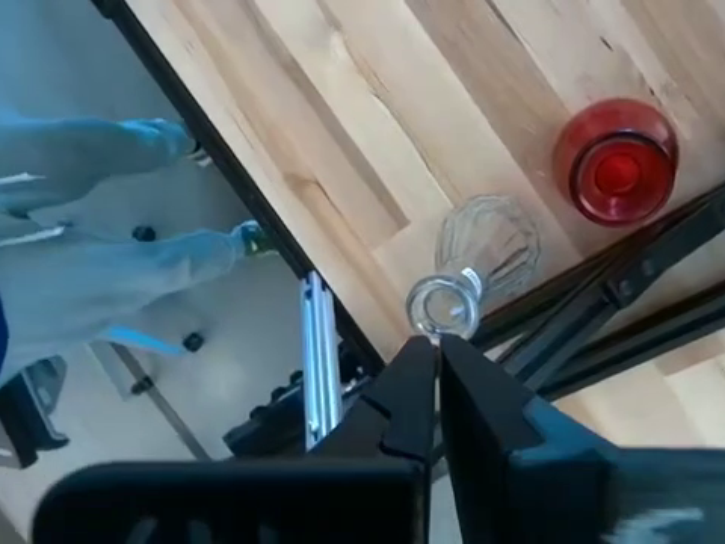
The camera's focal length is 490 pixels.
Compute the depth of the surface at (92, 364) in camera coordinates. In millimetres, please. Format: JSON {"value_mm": 1965}
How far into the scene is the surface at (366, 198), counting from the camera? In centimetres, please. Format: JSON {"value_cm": 38.0}
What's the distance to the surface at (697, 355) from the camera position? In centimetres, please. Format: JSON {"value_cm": 31.5}
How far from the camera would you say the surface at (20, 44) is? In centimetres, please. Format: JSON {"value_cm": 164.2}
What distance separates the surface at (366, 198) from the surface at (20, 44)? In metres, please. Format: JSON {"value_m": 1.817}
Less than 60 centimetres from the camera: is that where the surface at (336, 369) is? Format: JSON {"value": true}
